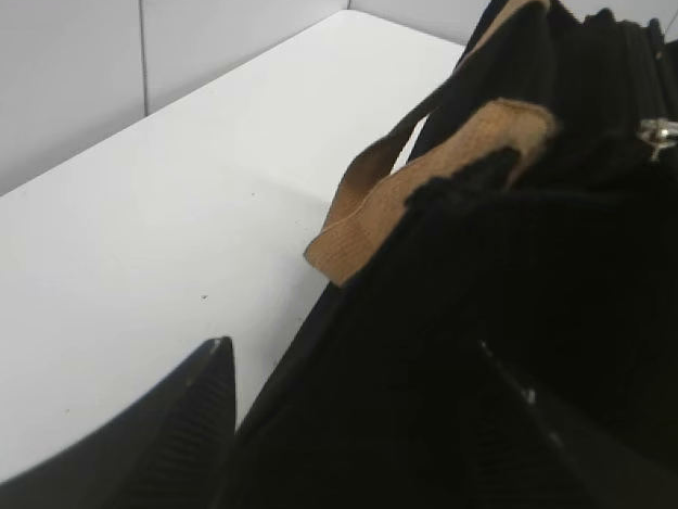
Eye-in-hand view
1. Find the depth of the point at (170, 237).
367 millimetres
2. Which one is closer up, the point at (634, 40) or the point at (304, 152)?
The point at (634, 40)
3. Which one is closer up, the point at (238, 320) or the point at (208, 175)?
The point at (238, 320)
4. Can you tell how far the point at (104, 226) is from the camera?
362 millimetres
